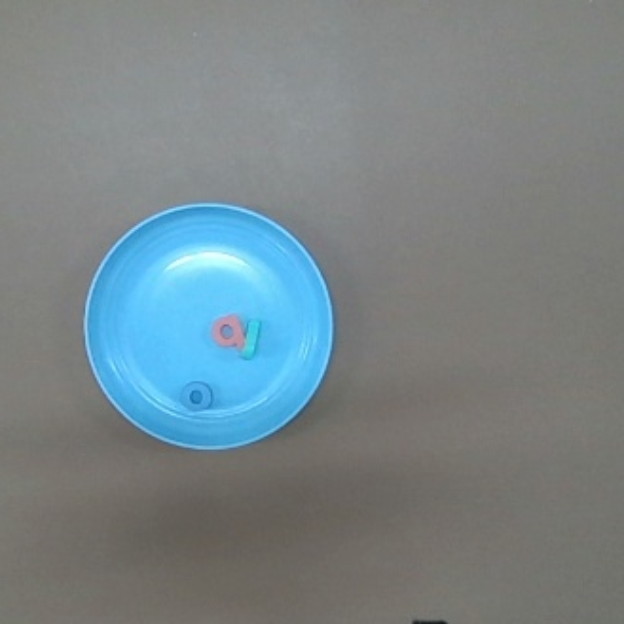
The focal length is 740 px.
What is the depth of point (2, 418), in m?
0.622
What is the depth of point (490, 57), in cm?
57.4
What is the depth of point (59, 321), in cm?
60.8
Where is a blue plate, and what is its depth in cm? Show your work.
Position in the image: (209, 313)
Edges: (84, 326), (332, 326)
Size in pixels = 332 − 84 = 248 px
Physical size ≈ 19.8 cm
Depth = focal length × physical size ÷ size in pixels = 740 × 19.8 ÷ 248 = 59.1 cm
